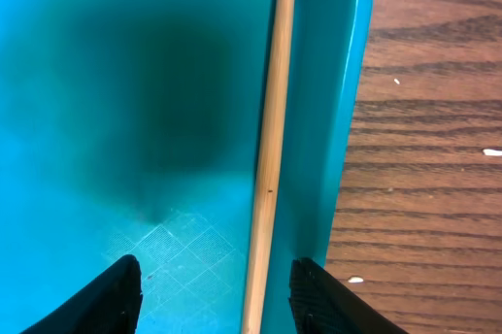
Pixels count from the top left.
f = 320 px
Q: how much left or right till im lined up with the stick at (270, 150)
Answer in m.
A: 0.017 metres right
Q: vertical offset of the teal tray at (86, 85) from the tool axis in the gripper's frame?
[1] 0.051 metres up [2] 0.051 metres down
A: 1
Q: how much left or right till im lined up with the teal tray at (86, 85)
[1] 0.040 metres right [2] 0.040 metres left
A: 2
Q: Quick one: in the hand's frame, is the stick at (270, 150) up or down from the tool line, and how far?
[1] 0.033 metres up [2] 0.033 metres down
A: 1
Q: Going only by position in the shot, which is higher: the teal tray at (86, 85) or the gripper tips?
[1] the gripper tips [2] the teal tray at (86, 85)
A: 2
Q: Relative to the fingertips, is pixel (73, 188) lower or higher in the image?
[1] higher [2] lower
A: 1
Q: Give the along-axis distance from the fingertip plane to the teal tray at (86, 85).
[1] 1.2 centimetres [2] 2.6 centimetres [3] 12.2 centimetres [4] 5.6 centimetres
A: 2
